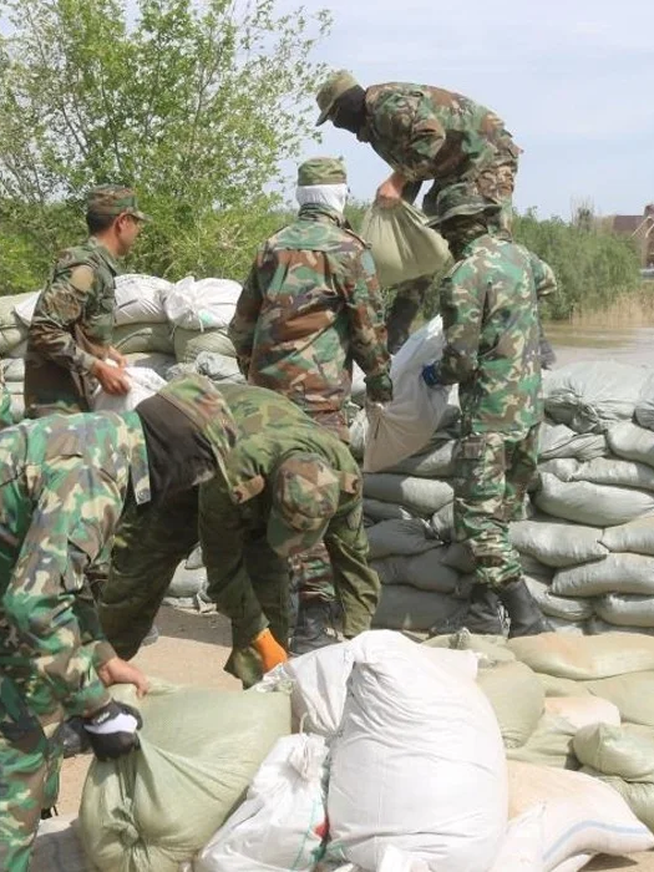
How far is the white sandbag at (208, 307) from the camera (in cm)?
671.5
